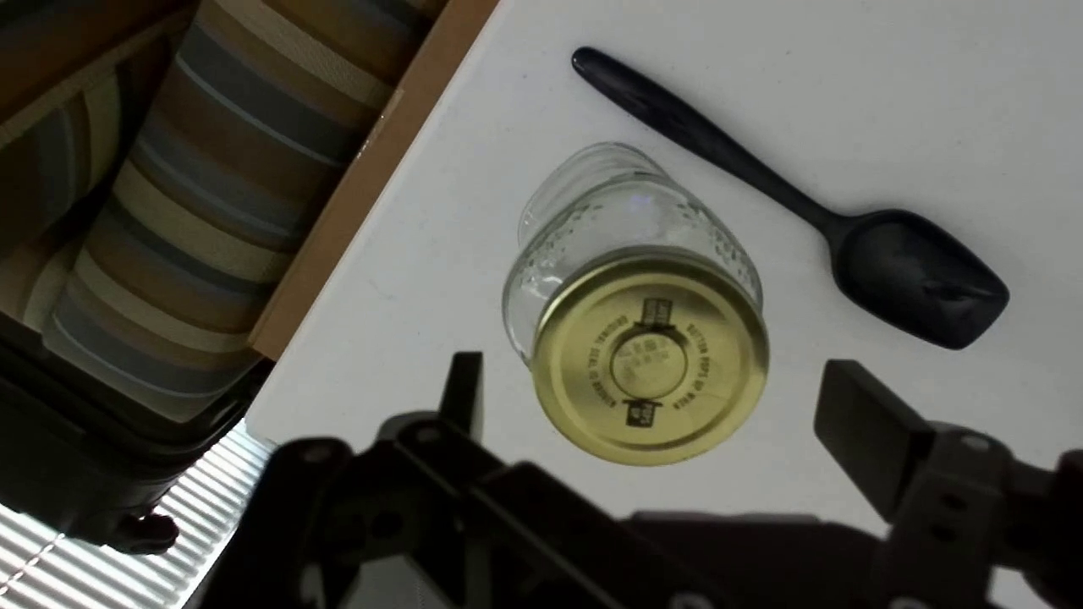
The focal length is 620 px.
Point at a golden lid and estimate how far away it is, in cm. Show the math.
Location: (648, 364)
Endpoints: (569, 438), (729, 278)
Size in pixels = sqrt((729 - 569)^2 + (438 - 278)^2) = 226 px
Physical size ≈ 6.3 cm
Depth = focal length * physical size / size in pixels = 620 * 6.3 / 226 = 17.3 cm
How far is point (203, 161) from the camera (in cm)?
38.0
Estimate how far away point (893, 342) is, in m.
0.353
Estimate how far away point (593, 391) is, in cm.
17.3
